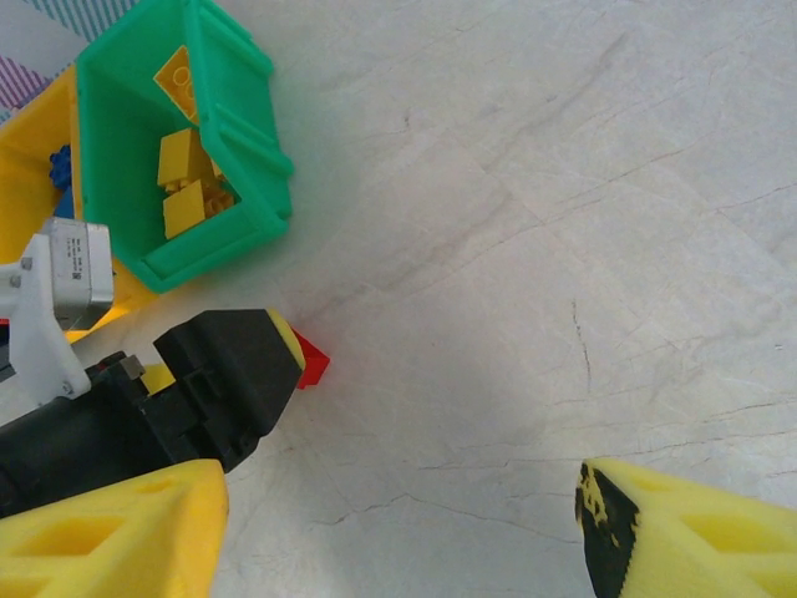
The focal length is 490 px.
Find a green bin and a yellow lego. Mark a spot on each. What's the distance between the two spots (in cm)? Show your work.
Green bin: pixel (126, 112), depth ≈ 36.9 cm
Yellow lego: pixel (183, 165), depth ≈ 34.7 cm
Gap across the image ≈ 7.1 cm
Depth gap = 36.9 - 34.7 = 2.2 cm
Straight-line distance = √(gap across the image² + depth gap²) = √(7.1² + 2.2²) = 7.4 cm
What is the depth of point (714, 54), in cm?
22.7
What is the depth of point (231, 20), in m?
0.329
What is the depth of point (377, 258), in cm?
29.9
